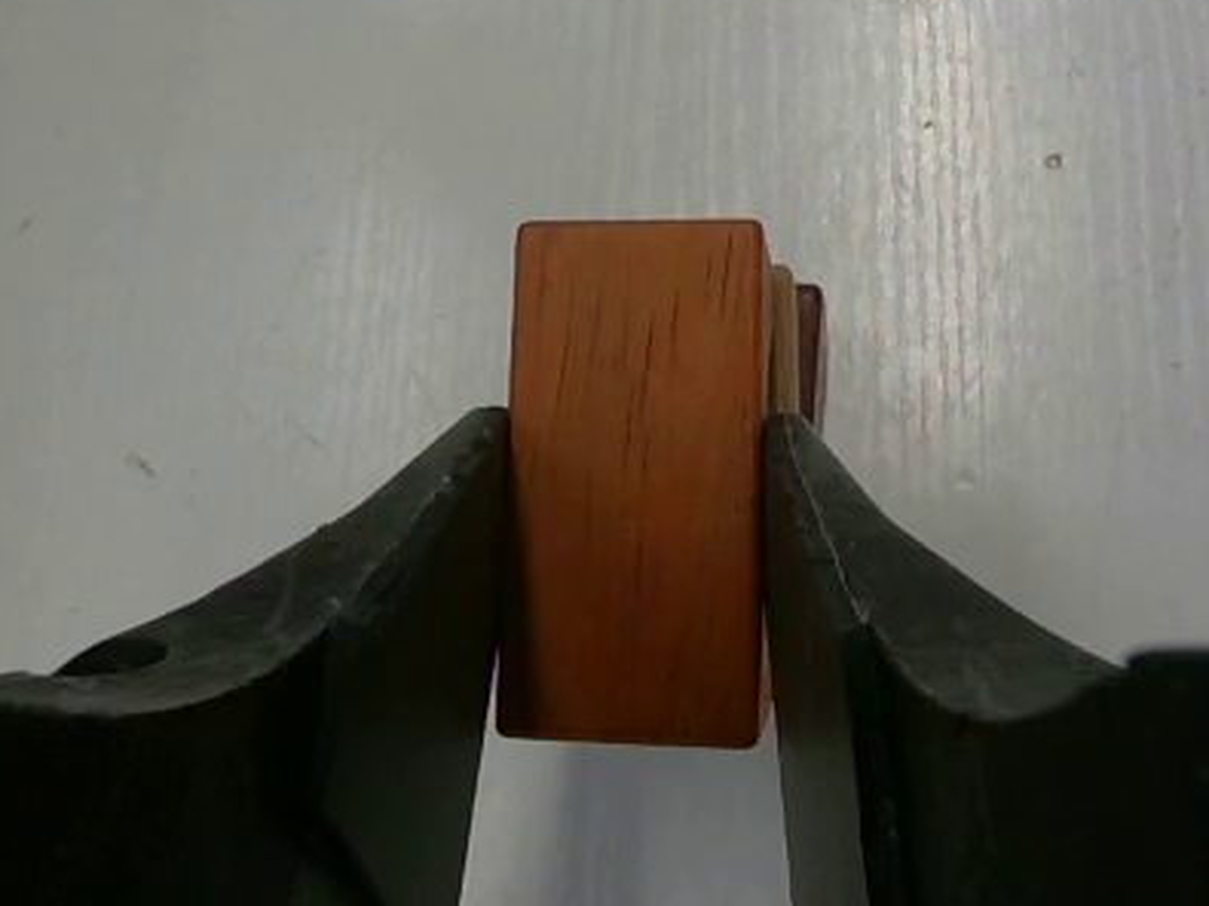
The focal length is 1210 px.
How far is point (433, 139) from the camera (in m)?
0.232
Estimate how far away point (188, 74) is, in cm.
24.5
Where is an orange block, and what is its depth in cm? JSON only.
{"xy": [641, 482], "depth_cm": 13.8}
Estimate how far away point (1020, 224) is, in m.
0.208
